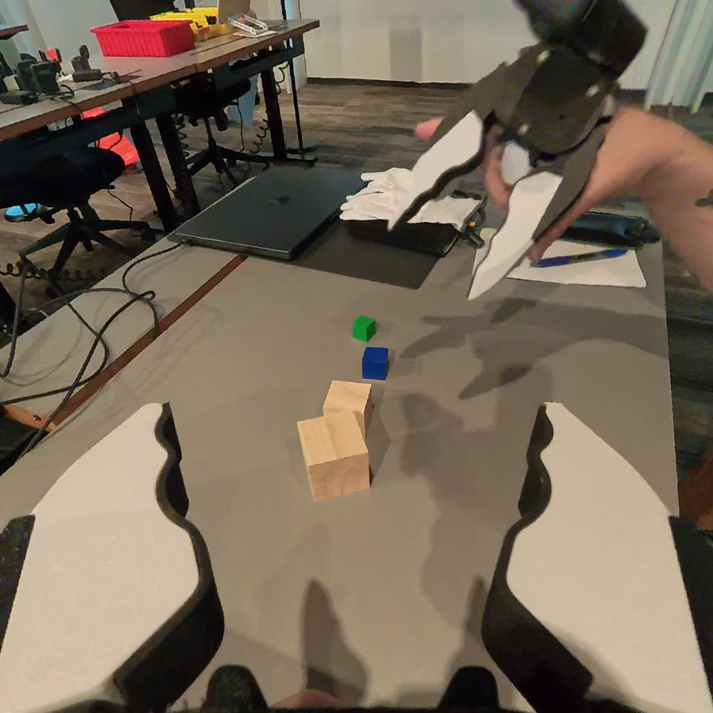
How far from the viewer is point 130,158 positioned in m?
3.532

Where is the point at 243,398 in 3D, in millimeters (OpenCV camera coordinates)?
(-121, 51, 492)

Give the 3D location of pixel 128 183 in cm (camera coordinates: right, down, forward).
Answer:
(-161.4, -115.6, 351.4)

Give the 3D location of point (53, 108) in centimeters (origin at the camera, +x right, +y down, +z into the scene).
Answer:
(-101.5, -79.6, 171.0)

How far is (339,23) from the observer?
514.9 centimetres

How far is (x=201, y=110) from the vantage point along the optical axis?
2663 mm

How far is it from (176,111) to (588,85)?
2646 millimetres

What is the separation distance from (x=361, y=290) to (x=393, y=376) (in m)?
0.186

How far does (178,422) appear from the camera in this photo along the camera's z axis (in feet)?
1.538

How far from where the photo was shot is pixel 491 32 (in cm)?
471.1

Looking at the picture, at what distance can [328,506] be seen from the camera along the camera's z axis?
378 millimetres

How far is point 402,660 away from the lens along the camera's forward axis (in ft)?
0.910

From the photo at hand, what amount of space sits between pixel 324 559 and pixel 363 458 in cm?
8.6

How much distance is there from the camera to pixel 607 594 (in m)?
0.064

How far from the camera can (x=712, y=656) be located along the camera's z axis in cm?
5.5
